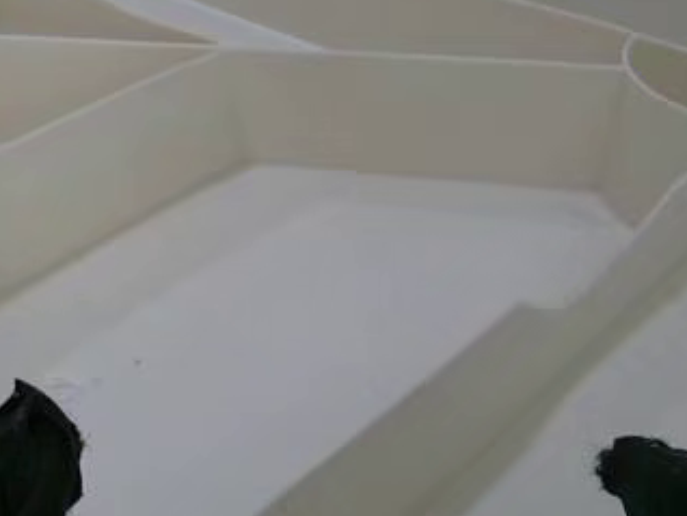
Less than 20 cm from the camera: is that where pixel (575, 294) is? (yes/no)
Yes
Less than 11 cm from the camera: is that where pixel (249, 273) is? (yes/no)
No
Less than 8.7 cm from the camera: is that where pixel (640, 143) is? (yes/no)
No
